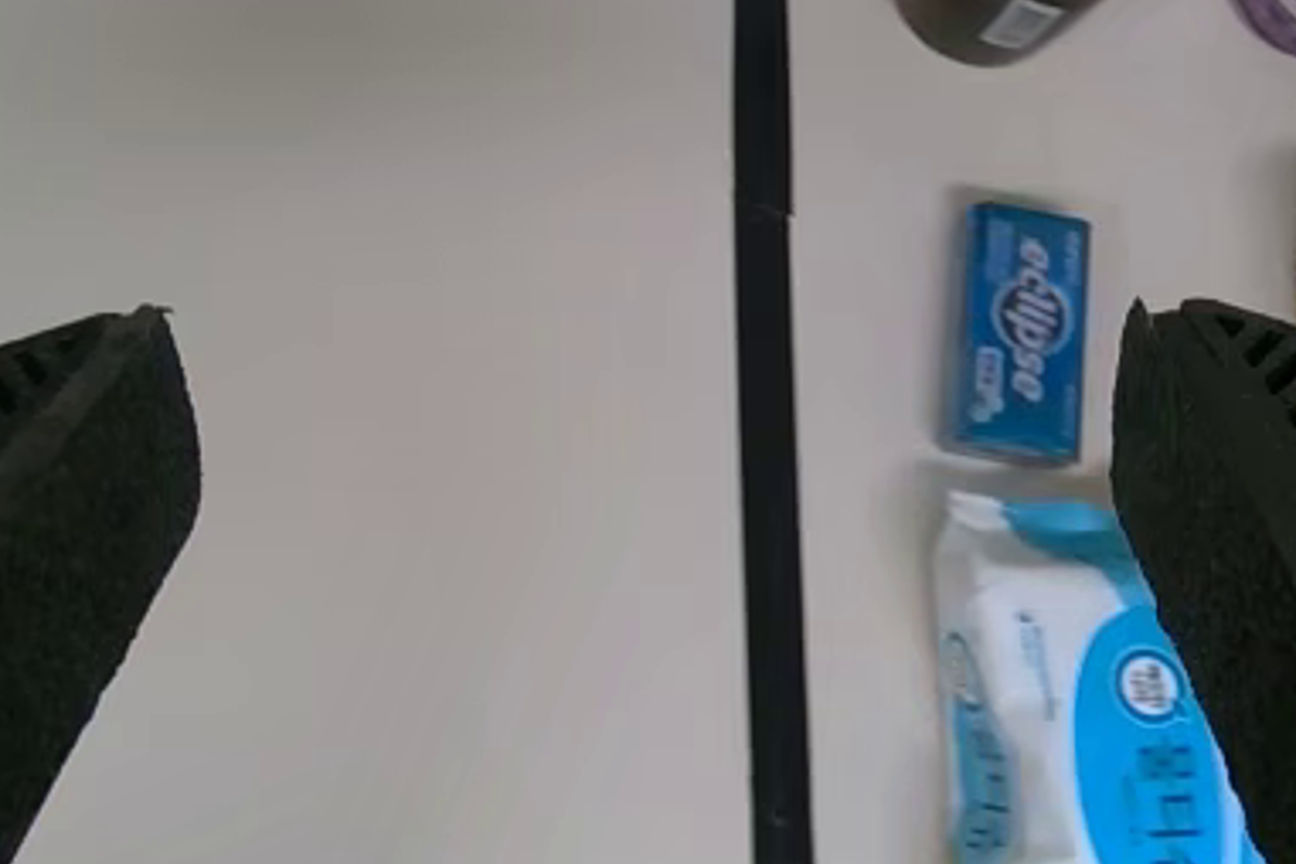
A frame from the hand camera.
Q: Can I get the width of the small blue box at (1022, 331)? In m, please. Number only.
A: 0.039
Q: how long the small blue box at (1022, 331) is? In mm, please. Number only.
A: 81
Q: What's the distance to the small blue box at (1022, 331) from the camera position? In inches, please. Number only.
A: 16.2
